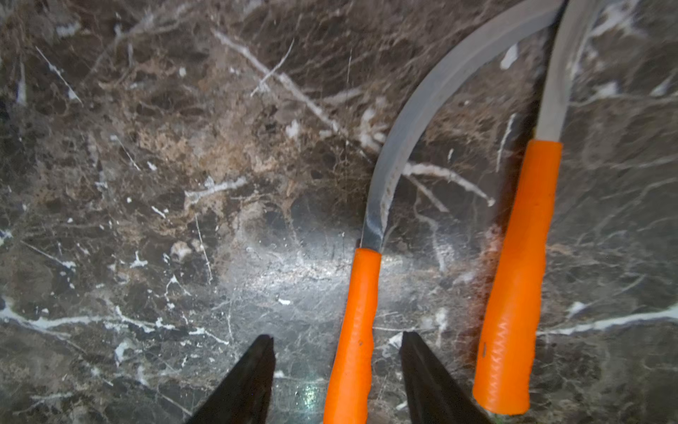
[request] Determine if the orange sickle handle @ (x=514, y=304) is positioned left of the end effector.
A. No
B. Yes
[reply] A.
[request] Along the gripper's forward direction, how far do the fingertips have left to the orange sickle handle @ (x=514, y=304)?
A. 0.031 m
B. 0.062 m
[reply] A.
